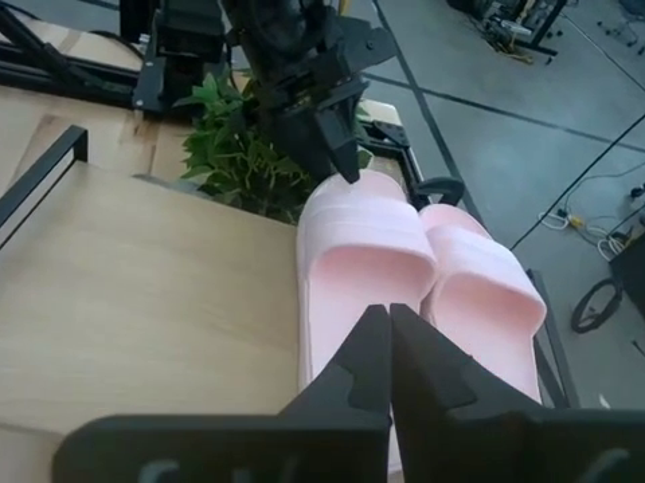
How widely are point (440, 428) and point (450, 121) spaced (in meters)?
3.014

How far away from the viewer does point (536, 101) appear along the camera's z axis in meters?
3.516

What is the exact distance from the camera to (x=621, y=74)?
15.686 ft

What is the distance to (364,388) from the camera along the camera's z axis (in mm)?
64

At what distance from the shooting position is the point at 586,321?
71.83 inches

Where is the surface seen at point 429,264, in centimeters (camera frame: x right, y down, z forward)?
(7.8, 1.7, 31.0)

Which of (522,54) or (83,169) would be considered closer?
(83,169)

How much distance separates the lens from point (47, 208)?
1.054 feet

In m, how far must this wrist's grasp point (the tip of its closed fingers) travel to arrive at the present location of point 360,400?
0.049

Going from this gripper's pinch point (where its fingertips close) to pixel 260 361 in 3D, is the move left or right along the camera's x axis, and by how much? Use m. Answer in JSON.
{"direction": "left", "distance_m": 0.058}

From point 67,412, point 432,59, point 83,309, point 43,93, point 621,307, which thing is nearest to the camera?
point 67,412

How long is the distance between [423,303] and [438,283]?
20mm

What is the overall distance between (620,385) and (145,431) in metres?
2.183

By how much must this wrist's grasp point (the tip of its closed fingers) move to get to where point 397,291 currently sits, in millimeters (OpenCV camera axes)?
(38, 18, 209)

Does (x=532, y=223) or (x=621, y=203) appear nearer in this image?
(x=532, y=223)

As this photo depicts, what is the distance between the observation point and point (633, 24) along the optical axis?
492.2 cm

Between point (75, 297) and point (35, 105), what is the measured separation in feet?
1.407

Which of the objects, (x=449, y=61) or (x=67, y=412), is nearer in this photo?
(x=67, y=412)

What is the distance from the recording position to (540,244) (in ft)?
7.296

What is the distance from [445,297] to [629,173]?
3.630 m

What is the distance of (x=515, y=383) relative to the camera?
0.304m

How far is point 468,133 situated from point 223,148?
8.708 feet

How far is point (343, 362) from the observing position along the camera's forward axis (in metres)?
0.073

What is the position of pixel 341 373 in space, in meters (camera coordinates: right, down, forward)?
(0.003, 0.021, 0.069)

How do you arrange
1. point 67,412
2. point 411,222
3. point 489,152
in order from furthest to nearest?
point 489,152 > point 411,222 > point 67,412

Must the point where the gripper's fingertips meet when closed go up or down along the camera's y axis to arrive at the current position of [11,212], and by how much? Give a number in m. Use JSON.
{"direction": "up", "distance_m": 0.037}

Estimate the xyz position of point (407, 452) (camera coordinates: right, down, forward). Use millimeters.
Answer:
(16, 40, 80)
